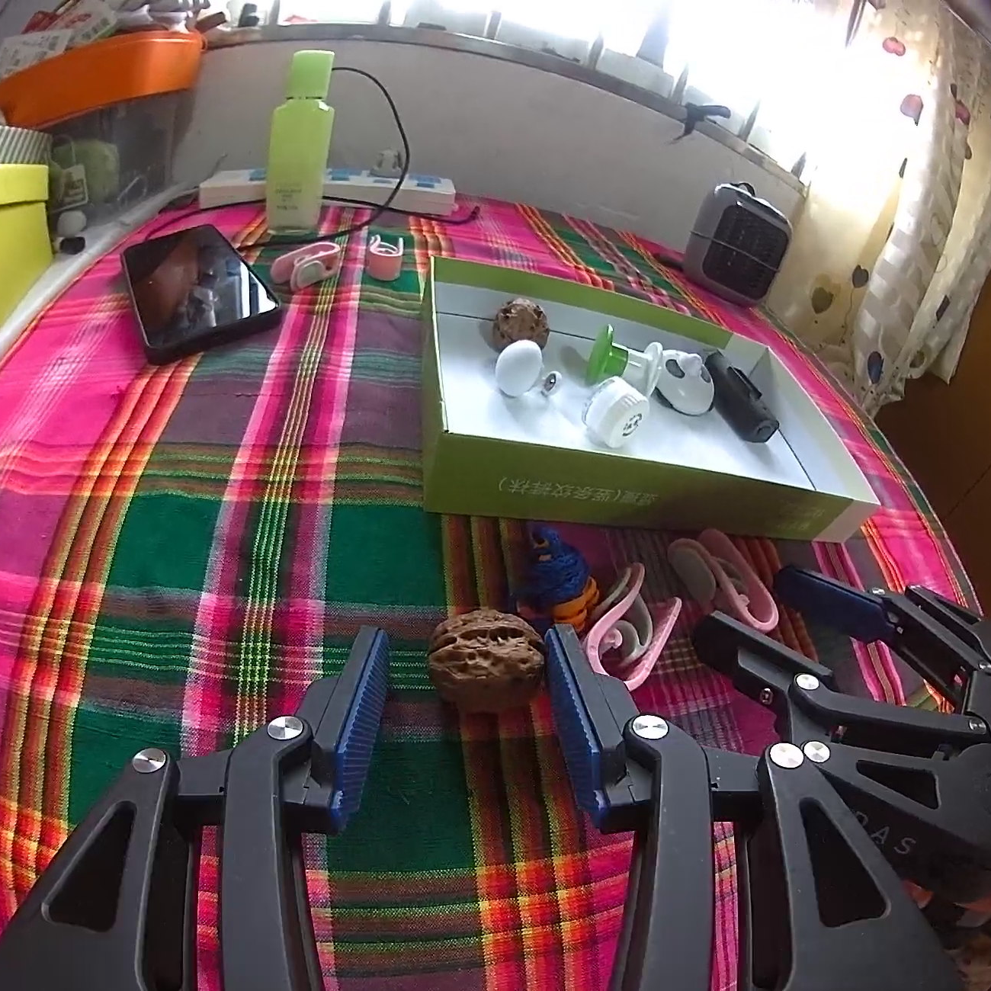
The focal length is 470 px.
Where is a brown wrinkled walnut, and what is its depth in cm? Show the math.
Pixel: (484, 659)
Edge pixels: (428, 660), (543, 660)
Apparent size = 543 - 428 = 115 px
Actual size ≈ 2.8 cm
Distance = focal length * actual size / apparent size = 470 * 2.8 / 115 = 11.4 cm
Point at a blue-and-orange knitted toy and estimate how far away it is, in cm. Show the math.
Pixel: (560, 586)
Edge pixels: (540, 613), (573, 546)
Apparent size = sqrt((573 - 540)^2 + (613 - 546)^2) = 75 px
Actual size ≈ 2.2 cm
Distance = focal length * actual size / apparent size = 470 * 2.2 / 75 = 13.8 cm
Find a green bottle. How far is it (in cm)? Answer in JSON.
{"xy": [306, 156], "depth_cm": 25.0}
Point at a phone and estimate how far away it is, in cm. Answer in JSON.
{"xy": [196, 297], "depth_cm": 20.1}
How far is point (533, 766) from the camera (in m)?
0.114
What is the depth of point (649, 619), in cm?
13.6
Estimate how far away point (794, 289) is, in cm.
58.7
